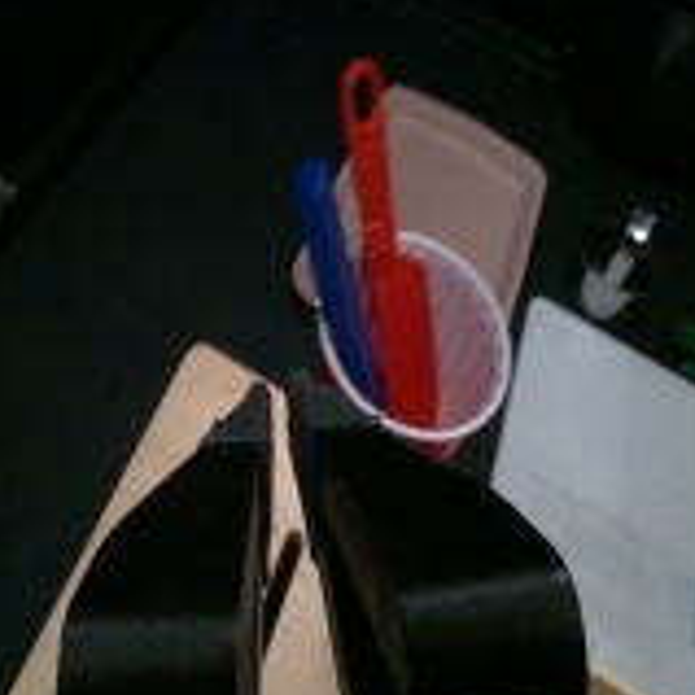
(1) Which sits further from the lens, the spot at column 124, row 37 or the red utensil at column 364, row 159?
Solution: spot at column 124, row 37
(2) Which sits further from the lens, the blue utensil at column 334, row 255 or the spot at column 207, row 172?
Solution: spot at column 207, row 172
(3) Which sits further from the lens, the spot at column 404, row 408 or the spot at column 330, row 264?
Solution: spot at column 404, row 408
(4) Which sits further from the lens, the spot at column 303, row 308 or the spot at column 238, row 45?
Solution: spot at column 238, row 45
(5) How far does the spot at column 238, row 67 lie from the point of view of this shot? Give it in centimetres.
Solution: 60.4
(6) Please compute the straight-line distance between the spot at column 404, row 408 and the spot at column 124, row 37. Give it in centimetres.
Solution: 34.1
(7) The red utensil at column 364, row 159 is how far from the spot at column 238, row 45? Give it in centimetres.
Solution: 31.2
(8) Estimate, in the real 3D scene, the distance from the blue utensil at column 334, row 255 to the spot at column 330, row 264. Give it in centimetres.
Solution: 0.4
